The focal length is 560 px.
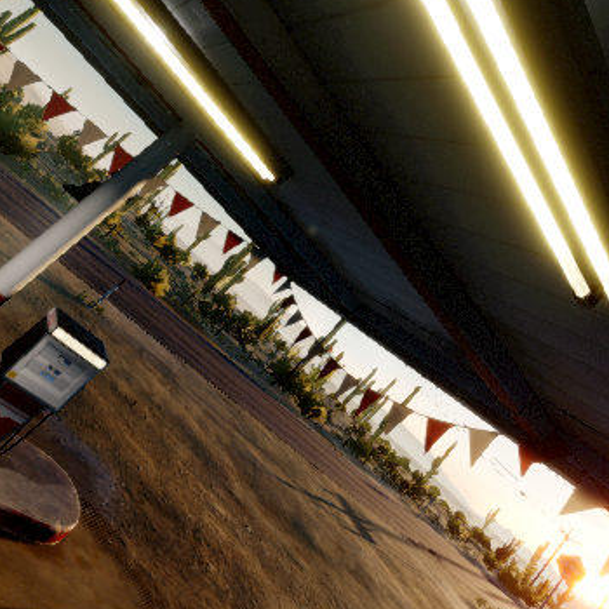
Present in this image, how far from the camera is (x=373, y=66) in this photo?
93.5 inches

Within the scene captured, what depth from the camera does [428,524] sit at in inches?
1694

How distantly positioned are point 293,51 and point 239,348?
117ft

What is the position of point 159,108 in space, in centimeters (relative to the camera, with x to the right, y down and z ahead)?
(-206, -288, 828)

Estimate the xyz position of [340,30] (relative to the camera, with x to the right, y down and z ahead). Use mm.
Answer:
(162, -1211, 2355)

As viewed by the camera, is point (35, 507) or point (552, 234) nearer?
point (552, 234)

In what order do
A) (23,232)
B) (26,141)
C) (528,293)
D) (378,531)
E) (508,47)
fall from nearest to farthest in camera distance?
(508,47) → (528,293) → (23,232) → (378,531) → (26,141)

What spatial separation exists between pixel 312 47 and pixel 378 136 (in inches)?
22.2

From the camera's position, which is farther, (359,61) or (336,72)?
(336,72)

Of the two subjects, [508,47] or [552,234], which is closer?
[508,47]

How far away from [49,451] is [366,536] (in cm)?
1364

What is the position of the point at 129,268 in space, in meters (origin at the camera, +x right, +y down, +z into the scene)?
(-7.72, -1.76, 26.81)

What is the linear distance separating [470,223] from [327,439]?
34.3 metres

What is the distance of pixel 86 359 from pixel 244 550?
5.85 m

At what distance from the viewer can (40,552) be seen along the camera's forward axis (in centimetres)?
644

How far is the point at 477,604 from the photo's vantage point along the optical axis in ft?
89.5

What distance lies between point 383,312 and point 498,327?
3.20 m

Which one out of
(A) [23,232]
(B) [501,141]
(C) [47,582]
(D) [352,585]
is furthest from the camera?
(A) [23,232]

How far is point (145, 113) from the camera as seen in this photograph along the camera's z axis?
8.19 meters

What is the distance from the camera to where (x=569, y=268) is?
6.38ft

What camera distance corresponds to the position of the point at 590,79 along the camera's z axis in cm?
143

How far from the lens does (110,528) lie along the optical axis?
26.2ft

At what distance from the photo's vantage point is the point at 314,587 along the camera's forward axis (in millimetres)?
11875
